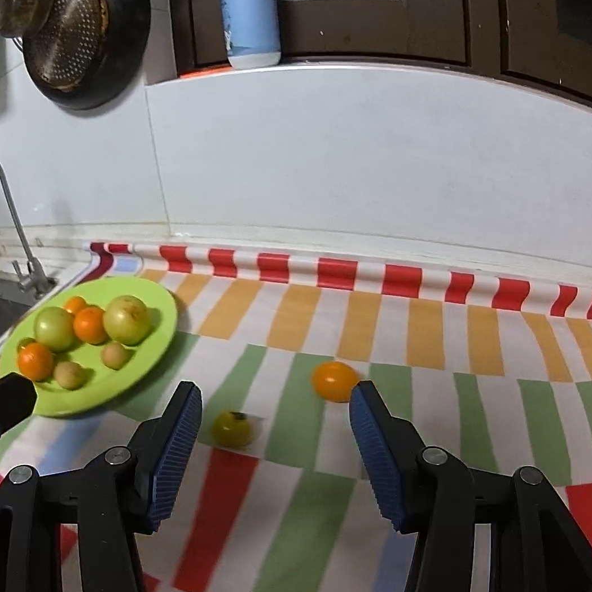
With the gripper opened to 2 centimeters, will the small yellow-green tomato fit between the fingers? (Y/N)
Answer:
N
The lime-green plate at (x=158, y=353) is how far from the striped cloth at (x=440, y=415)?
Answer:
Close to 25.0 centimeters.
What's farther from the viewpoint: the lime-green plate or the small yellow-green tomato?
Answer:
It would be the lime-green plate.
